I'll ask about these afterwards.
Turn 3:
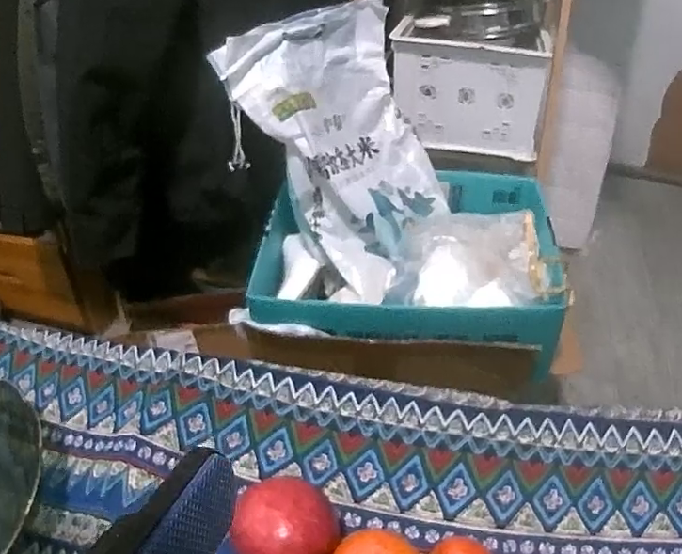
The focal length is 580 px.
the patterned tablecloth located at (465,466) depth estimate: 425mm.
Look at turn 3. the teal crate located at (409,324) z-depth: 613mm.
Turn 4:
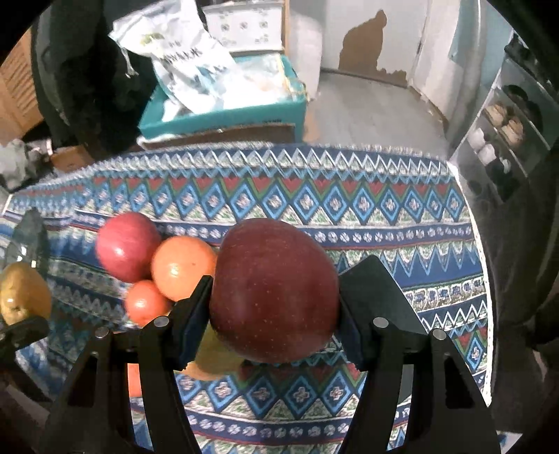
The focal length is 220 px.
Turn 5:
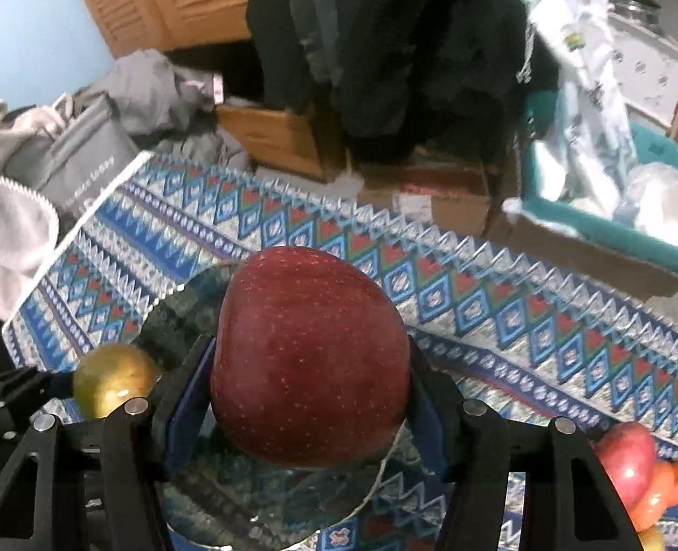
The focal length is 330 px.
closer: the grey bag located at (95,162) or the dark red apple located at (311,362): The dark red apple.
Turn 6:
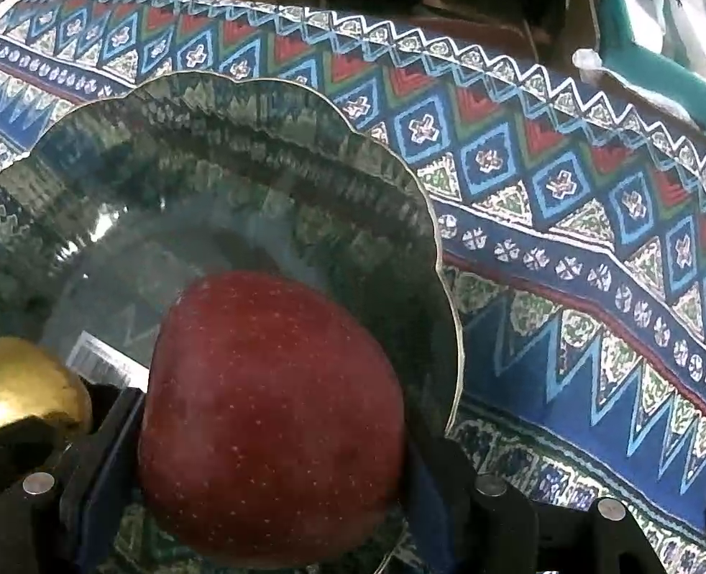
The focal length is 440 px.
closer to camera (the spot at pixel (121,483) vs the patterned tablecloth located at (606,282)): The spot at pixel (121,483).
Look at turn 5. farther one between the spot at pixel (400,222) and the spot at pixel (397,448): The spot at pixel (400,222).
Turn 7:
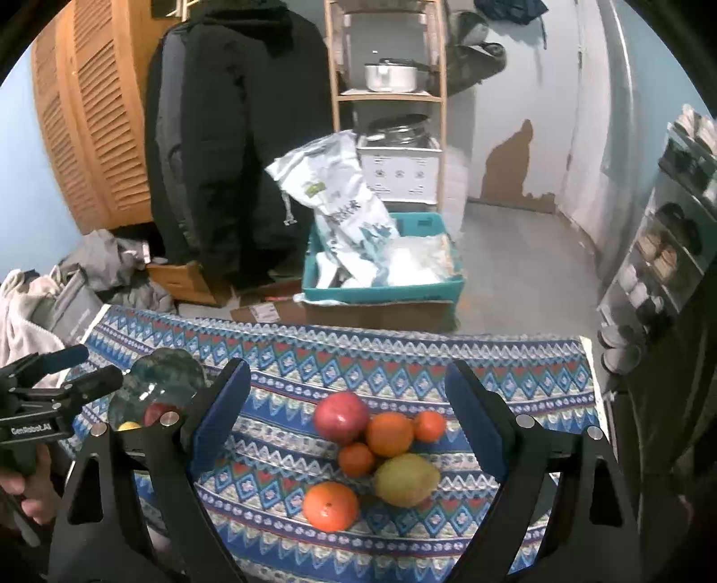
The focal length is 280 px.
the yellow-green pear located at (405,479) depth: 254mm.
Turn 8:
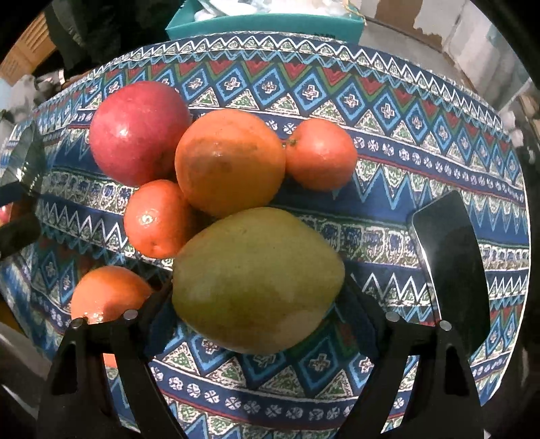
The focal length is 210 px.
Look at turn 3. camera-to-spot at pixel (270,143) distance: 688mm.
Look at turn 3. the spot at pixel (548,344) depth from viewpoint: 613mm.
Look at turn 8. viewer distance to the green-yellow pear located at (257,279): 72mm.
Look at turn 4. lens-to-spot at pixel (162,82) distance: 367mm.
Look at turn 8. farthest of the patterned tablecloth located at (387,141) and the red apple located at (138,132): The patterned tablecloth.
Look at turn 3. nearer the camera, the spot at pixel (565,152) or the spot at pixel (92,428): The spot at pixel (92,428).
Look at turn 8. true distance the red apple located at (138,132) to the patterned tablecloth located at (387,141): 181mm.
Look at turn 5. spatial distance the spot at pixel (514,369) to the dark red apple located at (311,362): 217mm.
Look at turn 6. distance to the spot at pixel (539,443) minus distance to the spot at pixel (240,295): 51mm.
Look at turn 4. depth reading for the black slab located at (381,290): 193mm.
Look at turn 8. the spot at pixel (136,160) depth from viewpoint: 95mm.
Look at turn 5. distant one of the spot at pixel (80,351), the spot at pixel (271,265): The spot at pixel (80,351).
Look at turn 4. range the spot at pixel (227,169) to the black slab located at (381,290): 223mm.
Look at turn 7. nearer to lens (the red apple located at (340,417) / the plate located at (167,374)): The red apple.
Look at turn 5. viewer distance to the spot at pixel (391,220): 320mm.
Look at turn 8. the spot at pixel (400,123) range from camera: 144mm.
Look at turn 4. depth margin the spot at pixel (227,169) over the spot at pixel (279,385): 95mm.
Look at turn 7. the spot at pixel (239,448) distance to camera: 322mm.
